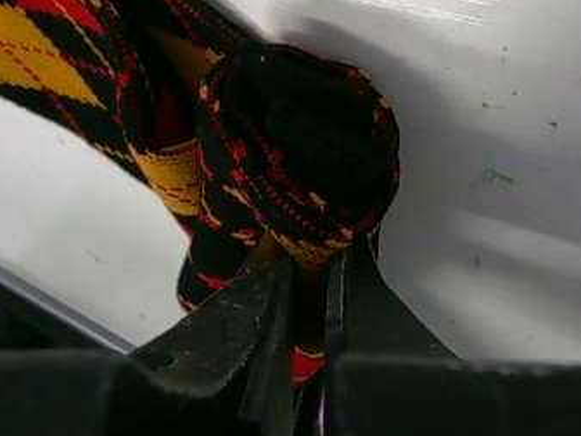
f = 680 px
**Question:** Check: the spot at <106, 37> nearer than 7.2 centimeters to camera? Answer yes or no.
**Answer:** no

